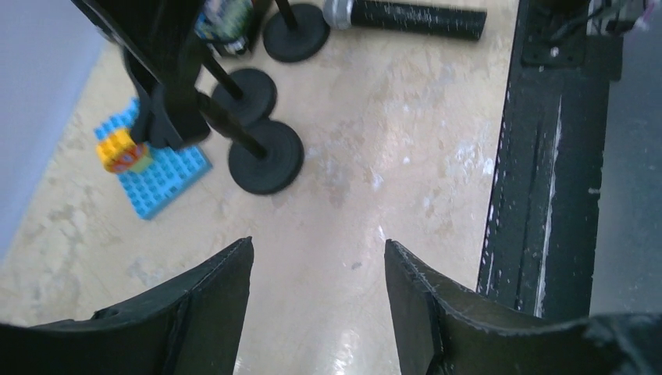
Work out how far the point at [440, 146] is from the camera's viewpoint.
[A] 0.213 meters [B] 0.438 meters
[B] 0.438 meters
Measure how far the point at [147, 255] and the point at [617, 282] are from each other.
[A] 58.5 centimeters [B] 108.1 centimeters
[A] 58.5 centimeters
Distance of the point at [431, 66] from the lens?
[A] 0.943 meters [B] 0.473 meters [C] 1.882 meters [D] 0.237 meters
[B] 0.473 meters
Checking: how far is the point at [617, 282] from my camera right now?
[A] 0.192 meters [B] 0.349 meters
[B] 0.349 meters
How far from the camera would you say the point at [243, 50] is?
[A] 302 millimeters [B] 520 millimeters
[B] 520 millimeters
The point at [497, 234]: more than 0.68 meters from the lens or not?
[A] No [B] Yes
[A] No
